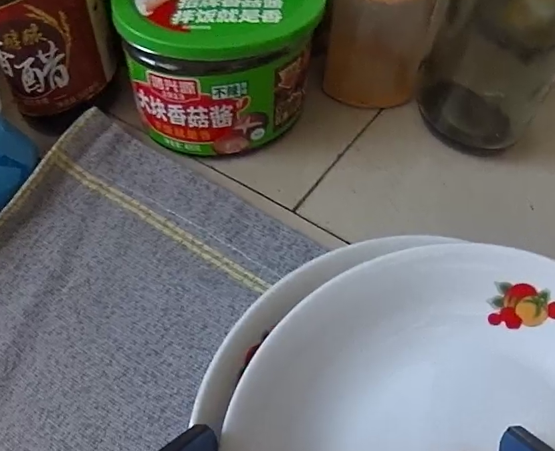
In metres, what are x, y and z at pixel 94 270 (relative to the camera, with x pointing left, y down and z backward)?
(0.083, 0.018, -0.216)

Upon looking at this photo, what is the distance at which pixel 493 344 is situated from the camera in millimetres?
143

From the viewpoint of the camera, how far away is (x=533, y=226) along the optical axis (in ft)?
0.773

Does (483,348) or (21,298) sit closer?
(483,348)

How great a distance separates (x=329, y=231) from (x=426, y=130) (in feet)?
0.298

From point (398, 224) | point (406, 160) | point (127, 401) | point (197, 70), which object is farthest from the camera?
point (406, 160)

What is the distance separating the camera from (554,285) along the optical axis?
0.146 metres

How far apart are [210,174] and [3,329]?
0.125 meters

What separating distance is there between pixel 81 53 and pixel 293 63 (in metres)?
0.109

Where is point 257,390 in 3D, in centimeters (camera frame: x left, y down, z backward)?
(0.6, 4.5, -13.3)

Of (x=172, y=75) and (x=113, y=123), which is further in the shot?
(x=113, y=123)

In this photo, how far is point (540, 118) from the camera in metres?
0.285

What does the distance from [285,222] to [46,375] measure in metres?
0.127

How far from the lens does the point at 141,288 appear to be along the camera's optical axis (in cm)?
21.1

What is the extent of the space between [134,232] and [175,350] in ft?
0.202

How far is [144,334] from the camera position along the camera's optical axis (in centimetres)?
20.0

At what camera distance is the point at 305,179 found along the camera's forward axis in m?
0.247

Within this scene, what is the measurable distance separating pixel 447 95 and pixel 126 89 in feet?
0.574

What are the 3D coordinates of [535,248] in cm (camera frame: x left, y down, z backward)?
(-12.9, 0.9, -22.8)

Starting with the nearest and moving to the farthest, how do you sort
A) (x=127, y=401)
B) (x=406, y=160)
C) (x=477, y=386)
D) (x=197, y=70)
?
1. (x=477, y=386)
2. (x=127, y=401)
3. (x=197, y=70)
4. (x=406, y=160)

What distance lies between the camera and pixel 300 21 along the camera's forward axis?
20.5 centimetres

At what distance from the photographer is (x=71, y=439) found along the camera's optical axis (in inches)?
6.88
